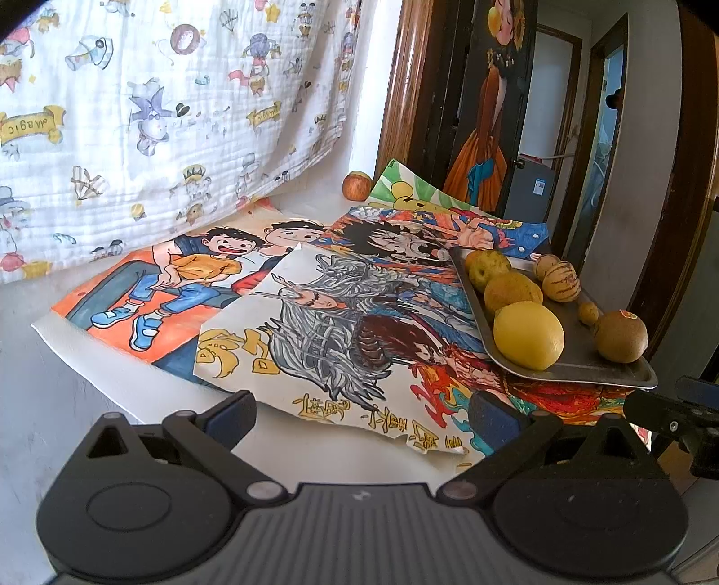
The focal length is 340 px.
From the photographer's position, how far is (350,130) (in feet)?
2.34

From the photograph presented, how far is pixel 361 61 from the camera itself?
614 mm

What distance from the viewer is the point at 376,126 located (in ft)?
2.34

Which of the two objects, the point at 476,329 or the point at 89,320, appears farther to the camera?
the point at 476,329

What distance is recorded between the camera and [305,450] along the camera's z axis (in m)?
0.15

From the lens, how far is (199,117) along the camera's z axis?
269 mm

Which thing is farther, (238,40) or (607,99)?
(607,99)

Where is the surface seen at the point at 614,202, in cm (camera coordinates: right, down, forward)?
(123.2, -53.6, 123.1)

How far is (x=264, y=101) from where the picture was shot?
350 mm

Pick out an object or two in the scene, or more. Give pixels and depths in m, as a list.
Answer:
- sticker (628,315): 0.256 m
- printed cloth (135,113): 0.199 m
- metal tray (580,360): 0.267 m
- striped melon (561,281): 0.359 m
- apple (356,186): 0.671 m
- yellow lemon (528,334): 0.227 m

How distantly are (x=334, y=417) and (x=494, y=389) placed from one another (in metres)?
0.12

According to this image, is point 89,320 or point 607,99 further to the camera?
point 607,99

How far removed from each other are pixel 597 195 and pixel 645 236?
1294mm

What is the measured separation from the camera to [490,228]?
1.786ft

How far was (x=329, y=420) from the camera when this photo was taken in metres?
0.17

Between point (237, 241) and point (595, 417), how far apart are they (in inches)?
16.42

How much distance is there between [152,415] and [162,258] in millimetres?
215

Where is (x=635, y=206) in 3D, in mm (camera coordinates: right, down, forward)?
(1158, -447, 1011)
